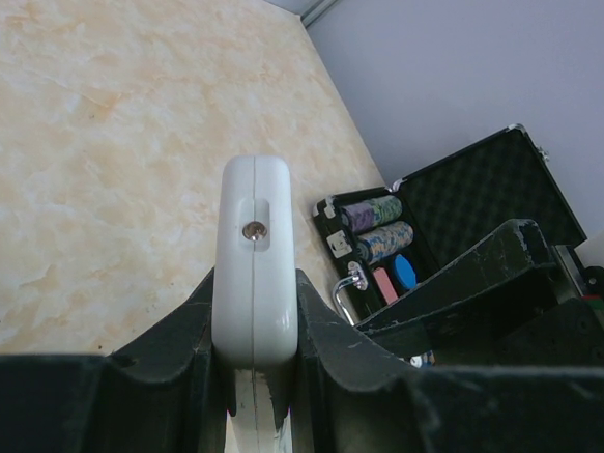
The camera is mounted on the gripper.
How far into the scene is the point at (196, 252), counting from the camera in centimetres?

39.9 cm

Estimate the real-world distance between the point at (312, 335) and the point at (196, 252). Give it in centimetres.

32.2 cm

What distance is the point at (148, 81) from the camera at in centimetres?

44.6 cm

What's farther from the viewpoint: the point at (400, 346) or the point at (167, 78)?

the point at (167, 78)

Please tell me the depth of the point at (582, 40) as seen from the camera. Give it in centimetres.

70.7 cm

